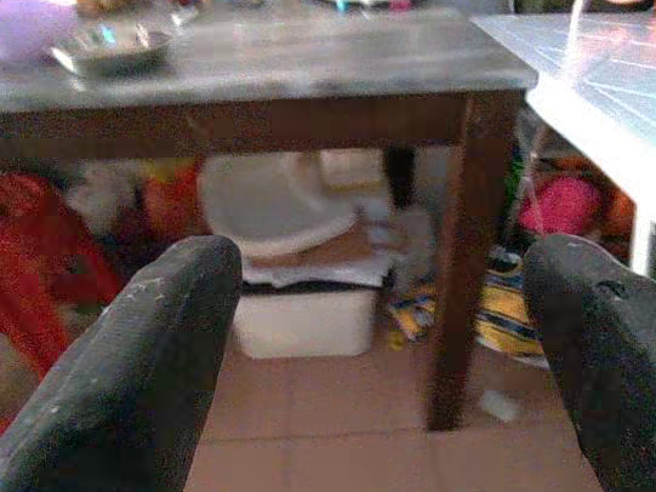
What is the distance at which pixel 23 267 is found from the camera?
0.77 m

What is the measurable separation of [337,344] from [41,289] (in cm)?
56.6

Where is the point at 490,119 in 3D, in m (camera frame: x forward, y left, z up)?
(0.547, -0.186, 0.145)

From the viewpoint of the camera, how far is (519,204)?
1.00m

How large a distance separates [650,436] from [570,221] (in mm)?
1031

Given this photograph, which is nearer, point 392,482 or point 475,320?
point 475,320

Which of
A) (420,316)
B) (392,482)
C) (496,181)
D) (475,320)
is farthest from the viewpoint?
(420,316)

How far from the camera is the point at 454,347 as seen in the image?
0.79 metres

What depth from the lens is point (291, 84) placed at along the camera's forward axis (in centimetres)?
49.8

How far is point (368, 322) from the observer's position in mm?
1031

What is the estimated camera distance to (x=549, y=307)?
0.292 feet

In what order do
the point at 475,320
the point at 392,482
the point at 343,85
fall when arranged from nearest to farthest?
the point at 343,85 < the point at 475,320 < the point at 392,482

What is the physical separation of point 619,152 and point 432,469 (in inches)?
27.57

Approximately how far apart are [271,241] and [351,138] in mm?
455

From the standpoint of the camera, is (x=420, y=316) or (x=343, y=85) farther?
(x=420, y=316)

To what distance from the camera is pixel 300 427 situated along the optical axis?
0.96m

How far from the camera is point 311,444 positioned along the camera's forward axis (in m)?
0.93

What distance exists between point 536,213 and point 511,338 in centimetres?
26.6

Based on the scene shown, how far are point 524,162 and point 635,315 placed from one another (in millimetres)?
977

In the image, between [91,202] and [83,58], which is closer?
[83,58]

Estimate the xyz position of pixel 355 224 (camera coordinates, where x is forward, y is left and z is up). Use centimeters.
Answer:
(105.0, -6.1, 4.6)

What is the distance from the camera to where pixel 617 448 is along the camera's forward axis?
0.07 metres

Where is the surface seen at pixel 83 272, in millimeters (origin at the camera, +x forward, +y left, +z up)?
(1027, 501, -53)
